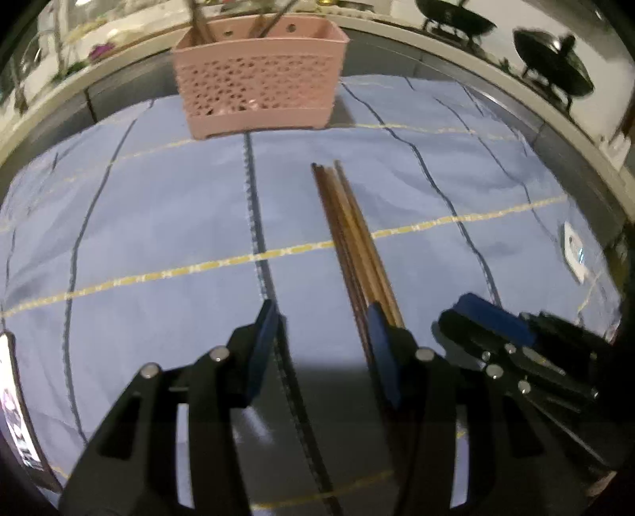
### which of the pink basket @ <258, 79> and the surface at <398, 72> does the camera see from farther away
the surface at <398, 72>

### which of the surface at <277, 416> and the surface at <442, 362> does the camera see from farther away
the surface at <277, 416>

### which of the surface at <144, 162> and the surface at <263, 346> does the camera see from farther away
the surface at <144, 162>

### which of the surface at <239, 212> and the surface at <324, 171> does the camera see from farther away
the surface at <324, 171>

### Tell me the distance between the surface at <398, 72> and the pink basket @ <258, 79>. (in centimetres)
59.1 centimetres

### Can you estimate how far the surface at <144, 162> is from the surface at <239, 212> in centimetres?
13.8 centimetres

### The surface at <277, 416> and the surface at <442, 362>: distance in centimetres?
9.2 centimetres

